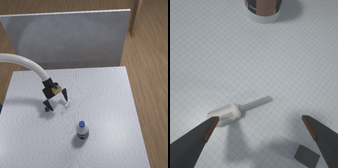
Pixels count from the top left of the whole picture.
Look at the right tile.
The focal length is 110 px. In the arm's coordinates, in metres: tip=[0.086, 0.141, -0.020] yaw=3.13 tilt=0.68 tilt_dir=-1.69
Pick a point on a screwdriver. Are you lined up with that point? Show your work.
Screwdriver: at (232, 111)
Going straight down, the gripper lands at: (258, 118)
Error right in the picture: about -0.036 m
Error up in the picture: about 0.010 m
Picture right, in the arm's axes = (cos(yaw), sin(yaw)) = (cos(3.13), sin(3.13)) = (-1.000, 0.012)
Picture up, in the arm's axes = (-sin(yaw), cos(yaw)) = (-0.012, -1.000)
Move = error right * picture right + error up * picture up = -0.036 * (-1.000, 0.012) + 0.010 * (-0.012, -1.000) = (0.036, -0.010) m
New position = tip + move = (0.086, 0.141) + (0.036, -0.010) = (0.122, 0.131) m
Length of the move = sqrt(0.036^2 + (-0.010)^2) = 0.037 m
Lined up (within 0.02 m)? 0.037 >= 0.02, so no
